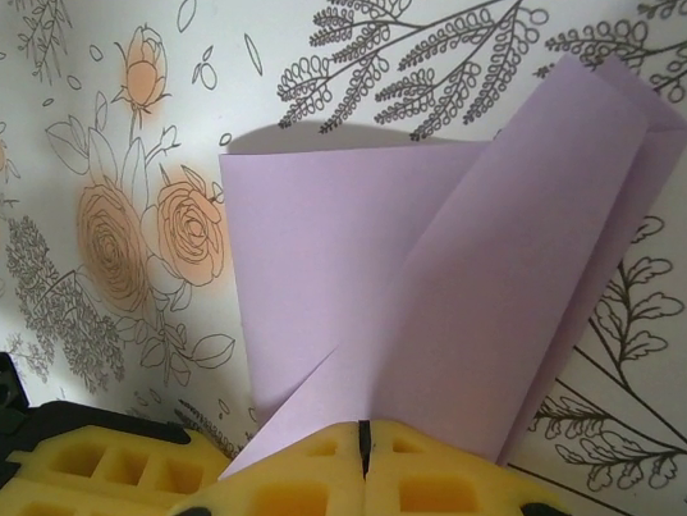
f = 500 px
- proximity winner pixel x=351, y=44 vs pixel x=118, y=28: pixel x=351, y=44
- proximity winner the paper plane at pixel x=457, y=283 vs pixel x=36, y=63: paper plane at pixel x=457, y=283
- proximity winner pixel x=452, y=30 vs pixel x=260, y=277: pixel x=452, y=30
- pixel x=559, y=475 observed depth (metres): 0.077
- depth reading for pixel x=379, y=416 (metres): 0.093
- the paper plane at pixel x=457, y=283 to pixel x=118, y=28 straight line (metres): 0.104
- 3D distance between pixel x=559, y=475 and pixel x=260, y=277 (metres): 0.067
